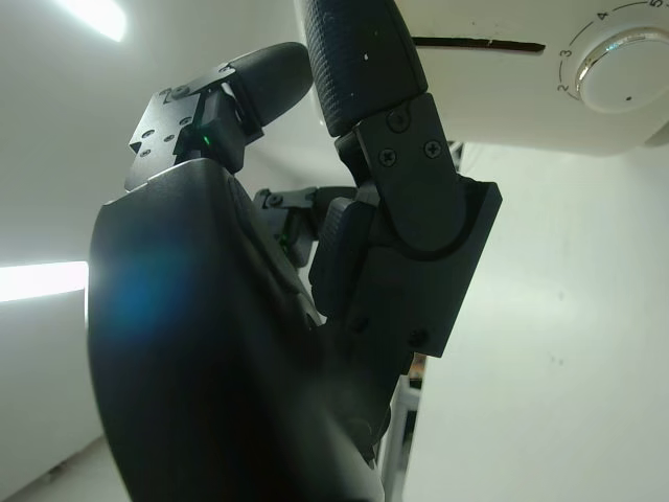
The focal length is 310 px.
Prompt: Find the depth of the spot at pixel 521,68.
[A] 8 in
[B] 5 in
[C] 3 in
[D] 15 in
Response: [B]

Prompt: Please tell me the depth of the spot at pixel 544,313 as seen from the camera.
[A] 9 in
[B] 3 in
[C] 5 in
Response: [A]

Prompt: Please report the distance between the lens and the spot at pixel 574,453.
[A] 7 in
[B] 4 in
Response: [A]

Prompt: Looking at this photo, is the spot at pixel 496,280 or the spot at pixel 641,289 farther from where the picture was taken?
[A] the spot at pixel 496,280
[B] the spot at pixel 641,289
Response: [A]

